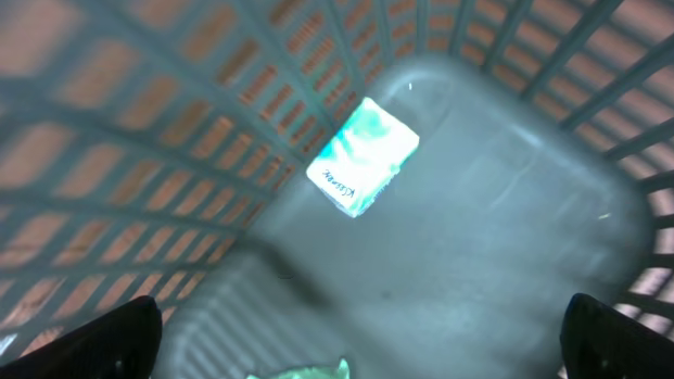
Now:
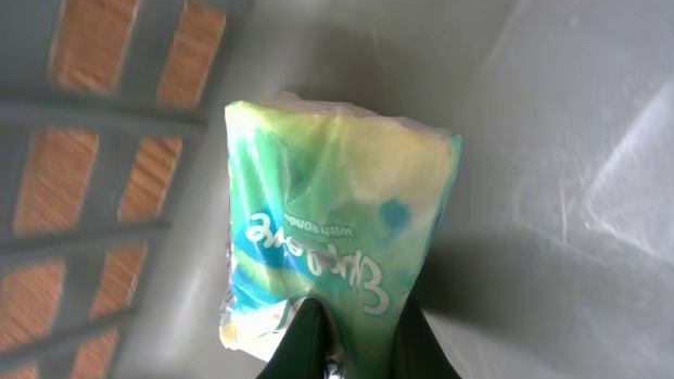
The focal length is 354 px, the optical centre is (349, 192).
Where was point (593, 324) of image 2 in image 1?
[455, 223]
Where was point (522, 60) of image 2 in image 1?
[446, 135]
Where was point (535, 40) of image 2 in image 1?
[451, 130]
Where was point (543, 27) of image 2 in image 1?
[453, 127]
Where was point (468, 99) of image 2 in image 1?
[428, 143]
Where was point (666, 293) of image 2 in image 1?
[477, 214]
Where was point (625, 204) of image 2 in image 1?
[469, 185]
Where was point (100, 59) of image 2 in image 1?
[332, 99]
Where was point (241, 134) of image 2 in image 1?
[361, 132]
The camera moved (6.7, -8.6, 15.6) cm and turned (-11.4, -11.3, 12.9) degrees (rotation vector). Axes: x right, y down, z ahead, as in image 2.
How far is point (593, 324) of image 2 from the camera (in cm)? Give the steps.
Same point in image 1: (455, 223)
Lens distortion: small
With the camera's turn undone = (455, 223) rotated by (11.4, 11.3, -12.9) degrees = (535, 117)
Disparity in y = 117 - 324 = -207 px
Pixels from centre = 117 - 192 = -75 px
Depth = (focal length · move down - pixels from centre · move ahead) / disparity = (354 · (-8.6) - (-75) · 15.6) / (-207) = (-3044.4 - (-1170)) / (-207) = -1874.4 / (-207) = 9.1 cm
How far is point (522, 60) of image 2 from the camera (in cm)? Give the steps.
Same point in image 1: (446, 135)
Lens distortion: small
With the camera's turn undone = (446, 135) rotated by (11.4, 11.3, -12.9) degrees = (509, 20)
Disparity in y = 20 - 60 = -40 px
Pixels from centre = 20 - 192 = -172 px
Depth = (focal length · move down - pixels from centre · move ahead) / disparity = (354 · (-8.6) - (-172) · 15.6) / (-40) = (-3044.4 - (-2683.2)) / (-40) = -361.2 / (-40) = 9.0 cm
